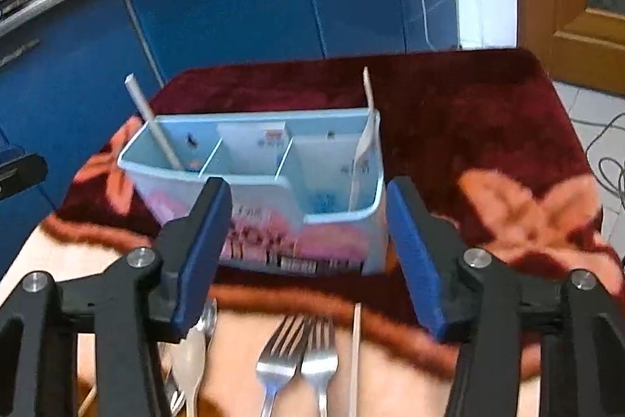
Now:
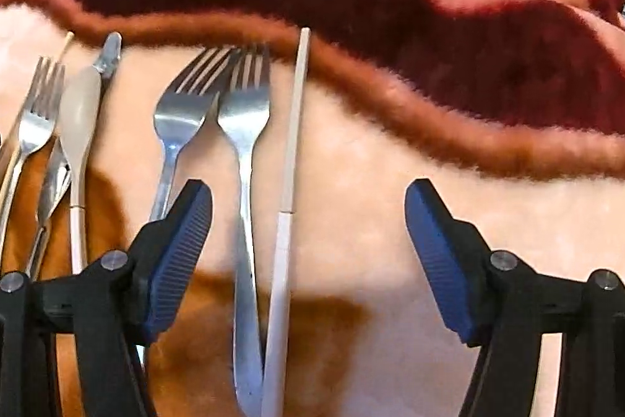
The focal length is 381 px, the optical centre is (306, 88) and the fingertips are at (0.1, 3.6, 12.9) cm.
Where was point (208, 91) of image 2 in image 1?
[294, 351]
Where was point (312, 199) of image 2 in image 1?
[368, 415]
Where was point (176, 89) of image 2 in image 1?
[270, 350]
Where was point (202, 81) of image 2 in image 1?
[288, 344]
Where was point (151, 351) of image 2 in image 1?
out of view
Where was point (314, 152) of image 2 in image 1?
[368, 385]
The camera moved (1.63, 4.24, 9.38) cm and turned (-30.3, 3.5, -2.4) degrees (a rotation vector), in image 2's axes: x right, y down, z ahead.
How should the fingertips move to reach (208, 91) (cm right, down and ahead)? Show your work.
Match in image 1: (294, 351)
Lens distortion: large, but it has little effect on this depth
With the camera's turn undone = (294, 351) rotated by (30.3, -3.5, 2.4) degrees = (269, 116)
Disparity in x = 269 - 208 = 61 px
Pixels from centre = 269 - 306 = -37 px
Depth = (focal length · move right - pixels from centre · move ahead) / disparity = (381 · 1.63 - (-37) · 9.38) / 61 = (621.03 - (-347.06)) / 61 = 968.09 / 61 = 15.9 cm
Right of the camera = (x - centre x) · depth / focal length = (208 - 306) · 15.9 / 381 = -4.1 cm
Down from the camera = (y - centre y) · depth / focal length = (91 - 88) · 15.9 / 381 = 0.1 cm
Offset = (right, down, depth) - fingertips = (-4.1, 0.1, 15.9) - (0.1, 3.6, 12.9) = (-4.2, -3.5, 3.0) cm
If I closed now, would that point be between the fingertips? no
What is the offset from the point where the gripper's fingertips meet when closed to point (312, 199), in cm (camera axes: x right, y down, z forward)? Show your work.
Match in image 1: (368, 415)
Lens distortion: too large to triangulate
Depth by eye ≈ 14.6 cm
Right of the camera = (x - centre x) · depth / focal length = (312 - 306) · 14.6 / 381 = 0.2 cm
Down from the camera = (y - centre y) · depth / focal length = (199 - 88) · 14.6 / 381 = 4.3 cm
Offset = (right, down, depth) - fingertips = (0.2, 4.3, 14.6) - (0.1, 3.6, 12.9) = (0.1, 0.7, 1.7) cm
If I closed now, would that point be between the fingertips? maybe
